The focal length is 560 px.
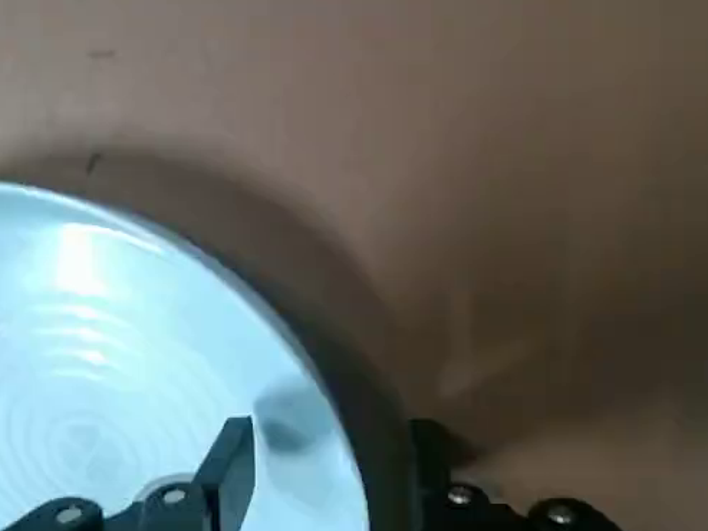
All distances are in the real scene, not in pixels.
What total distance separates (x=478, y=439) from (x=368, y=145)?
8.6cm

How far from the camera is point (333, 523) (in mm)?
159

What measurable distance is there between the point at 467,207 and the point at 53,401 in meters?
0.138

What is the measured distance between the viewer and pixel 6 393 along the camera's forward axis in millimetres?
176

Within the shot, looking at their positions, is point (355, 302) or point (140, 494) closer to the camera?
point (355, 302)

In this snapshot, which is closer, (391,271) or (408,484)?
(391,271)

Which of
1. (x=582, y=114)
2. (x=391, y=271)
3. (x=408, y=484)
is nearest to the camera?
(x=582, y=114)

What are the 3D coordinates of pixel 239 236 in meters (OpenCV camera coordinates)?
(-0.030, -0.008, 0.146)

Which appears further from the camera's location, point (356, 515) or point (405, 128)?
point (356, 515)

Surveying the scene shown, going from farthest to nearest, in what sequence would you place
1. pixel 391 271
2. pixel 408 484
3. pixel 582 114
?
pixel 408 484 > pixel 391 271 > pixel 582 114

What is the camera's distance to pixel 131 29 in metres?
0.133

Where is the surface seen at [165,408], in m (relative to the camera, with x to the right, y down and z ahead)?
(-0.055, 0.042, 0.165)

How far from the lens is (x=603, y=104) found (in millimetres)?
119

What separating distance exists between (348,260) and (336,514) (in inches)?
2.87

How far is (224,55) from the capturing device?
13.0cm

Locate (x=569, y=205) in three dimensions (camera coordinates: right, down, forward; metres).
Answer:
(0.050, -0.014, 0.128)

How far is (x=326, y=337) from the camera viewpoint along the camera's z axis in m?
0.152

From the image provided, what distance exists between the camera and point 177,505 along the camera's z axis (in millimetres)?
106

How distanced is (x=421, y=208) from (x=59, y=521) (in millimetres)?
97

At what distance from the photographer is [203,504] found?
0.110 meters

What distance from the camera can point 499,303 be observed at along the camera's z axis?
139mm

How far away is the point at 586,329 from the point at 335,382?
0.068 metres

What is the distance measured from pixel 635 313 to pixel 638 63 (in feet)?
0.191
